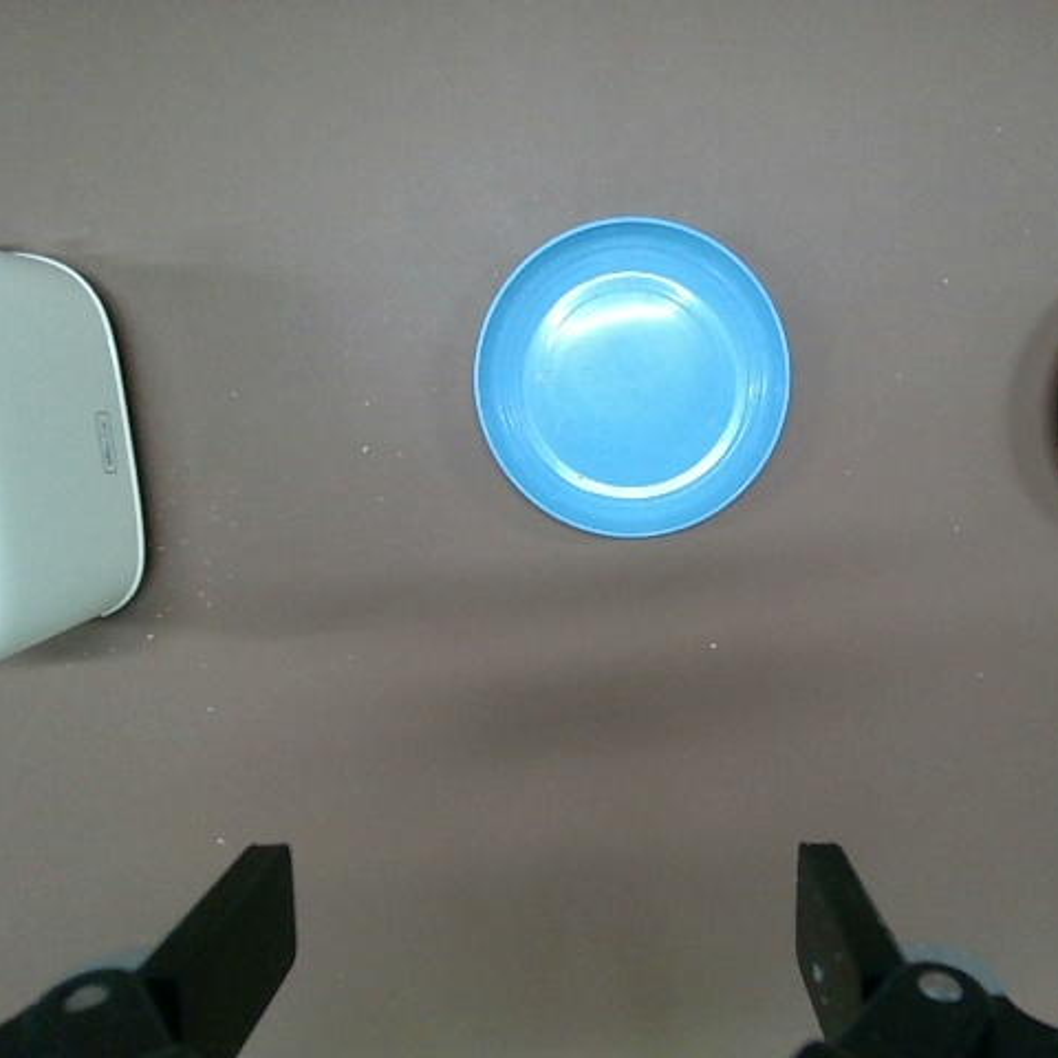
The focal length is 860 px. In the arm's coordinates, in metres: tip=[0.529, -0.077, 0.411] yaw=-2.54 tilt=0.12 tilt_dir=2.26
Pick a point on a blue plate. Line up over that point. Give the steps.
Blue plate: pixel (633, 375)
Spot straight below the gripper: (579, 503)
Error right in the picture: about 0.037 m
Error up in the picture: about 0.081 m
Picture right, in the arm's axes = (cos(yaw), sin(yaw)) = (cos(-2.54), sin(-2.54)) = (-0.824, -0.566)
Picture up, in the arm's axes = (-sin(yaw), cos(yaw)) = (0.566, -0.824)
Move = error right * picture right + error up * picture up = 0.037 * (-0.824, -0.566) + 0.081 * (0.566, -0.824) = (0.015, -0.088) m
Goal = tip + move = (0.529, -0.077) + (0.015, -0.088) = (0.544, -0.165) m
Length of the move = sqrt(0.015^2 + (-0.088)^2) = 0.089 m
Lined up before the move (within 0.02 m)? 0.089 >= 0.02, so no
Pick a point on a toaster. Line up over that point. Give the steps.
Toaster: pixel (12, 486)
Spot straight below the gripper: (579, 503)
Error right in the picture: about -0.286 m
Error up in the picture: about 0.037 m
Picture right, in the arm's axes = (cos(yaw), sin(yaw)) = (cos(-2.54), sin(-2.54)) = (-0.824, -0.566)
Picture up, in the arm's axes = (-sin(yaw), cos(yaw)) = (0.566, -0.824)
Move = error right * picture right + error up * picture up = -0.286 * (-0.824, -0.566) + 0.037 * (0.566, -0.824) = (0.257, 0.131) m
Goal = tip + move = (0.529, -0.077) + (0.257, 0.131) = (0.786, 0.054) m
Length of the move = sqrt(0.257^2 + 0.131^2) = 0.288 m
Lined up before the move (within 0.02 m)? 0.288 >= 0.02, so no
